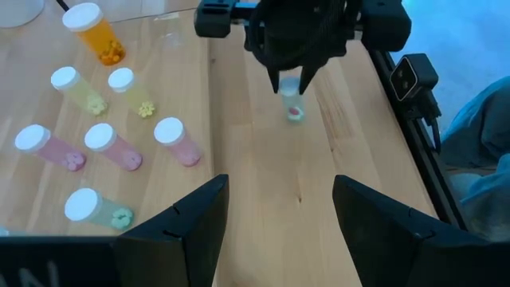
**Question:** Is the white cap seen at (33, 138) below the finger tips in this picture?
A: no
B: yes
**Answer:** A

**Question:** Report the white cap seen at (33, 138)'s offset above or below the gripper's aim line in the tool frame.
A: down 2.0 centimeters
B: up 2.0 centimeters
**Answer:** A

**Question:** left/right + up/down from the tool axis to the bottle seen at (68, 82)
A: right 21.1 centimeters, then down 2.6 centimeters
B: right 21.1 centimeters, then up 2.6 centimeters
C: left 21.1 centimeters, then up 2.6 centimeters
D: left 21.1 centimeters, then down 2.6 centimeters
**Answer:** C

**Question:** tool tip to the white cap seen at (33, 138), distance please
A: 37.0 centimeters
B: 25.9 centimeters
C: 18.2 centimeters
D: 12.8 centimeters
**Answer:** B

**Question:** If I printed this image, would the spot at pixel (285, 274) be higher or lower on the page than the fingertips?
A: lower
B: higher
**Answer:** A

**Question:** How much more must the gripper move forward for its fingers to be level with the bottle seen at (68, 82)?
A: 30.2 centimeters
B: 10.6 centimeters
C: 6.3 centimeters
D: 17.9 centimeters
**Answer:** D

